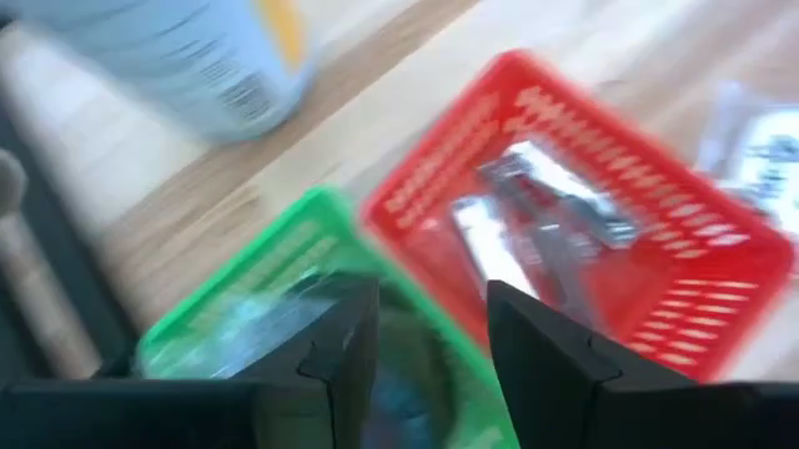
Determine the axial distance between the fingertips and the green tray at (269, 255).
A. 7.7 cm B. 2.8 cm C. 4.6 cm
A
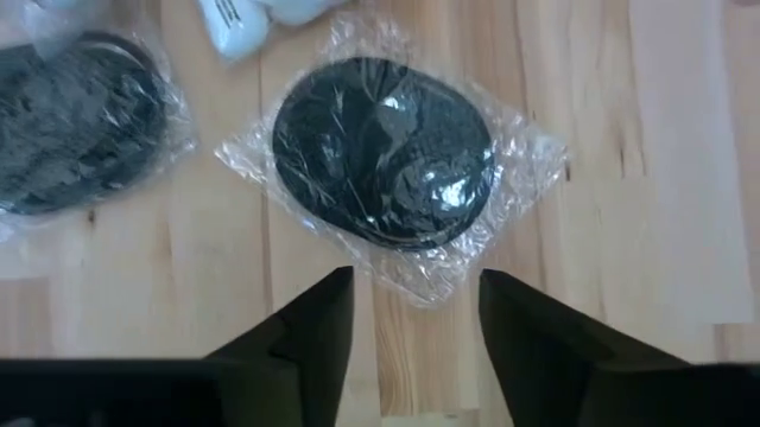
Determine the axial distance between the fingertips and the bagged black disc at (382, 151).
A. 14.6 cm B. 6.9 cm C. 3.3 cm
B
